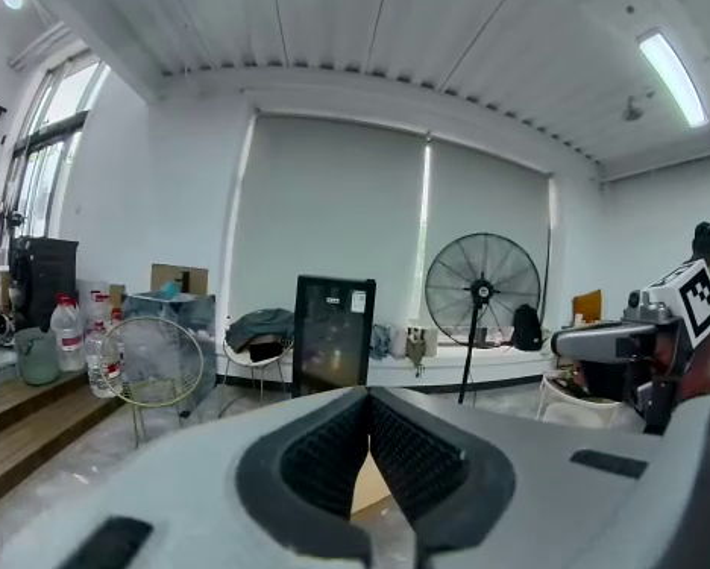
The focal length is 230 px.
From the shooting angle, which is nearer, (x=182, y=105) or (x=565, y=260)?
(x=182, y=105)

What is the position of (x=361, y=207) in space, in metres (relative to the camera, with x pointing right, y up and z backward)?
(0.061, 0.729, -2.082)

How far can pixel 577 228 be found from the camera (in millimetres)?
2145

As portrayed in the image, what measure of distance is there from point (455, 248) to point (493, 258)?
278 millimetres

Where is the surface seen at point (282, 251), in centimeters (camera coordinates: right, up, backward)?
(-65.6, 30.1, -202.5)

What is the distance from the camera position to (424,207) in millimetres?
2146

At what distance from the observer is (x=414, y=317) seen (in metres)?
2.19

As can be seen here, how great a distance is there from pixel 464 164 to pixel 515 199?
766mm

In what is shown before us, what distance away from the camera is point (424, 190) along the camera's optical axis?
2.14 m

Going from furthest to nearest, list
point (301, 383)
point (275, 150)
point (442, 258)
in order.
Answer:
1. point (275, 150)
2. point (442, 258)
3. point (301, 383)

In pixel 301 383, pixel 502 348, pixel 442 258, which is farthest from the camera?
pixel 502 348

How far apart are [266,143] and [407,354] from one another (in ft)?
7.95

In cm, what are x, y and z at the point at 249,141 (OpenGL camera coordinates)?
(-105.3, 139.4, -192.6)

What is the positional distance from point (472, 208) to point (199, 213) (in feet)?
8.75

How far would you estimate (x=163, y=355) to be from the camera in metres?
1.25

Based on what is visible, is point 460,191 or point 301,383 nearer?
point 301,383

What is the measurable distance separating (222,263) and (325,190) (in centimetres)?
113.8

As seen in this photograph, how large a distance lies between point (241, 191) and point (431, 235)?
188.8 cm

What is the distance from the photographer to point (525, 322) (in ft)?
7.40

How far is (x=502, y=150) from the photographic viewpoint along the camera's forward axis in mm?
2123

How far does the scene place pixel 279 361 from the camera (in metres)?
1.87

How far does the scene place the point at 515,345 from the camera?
7.532 ft

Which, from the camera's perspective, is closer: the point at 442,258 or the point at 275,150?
the point at 442,258
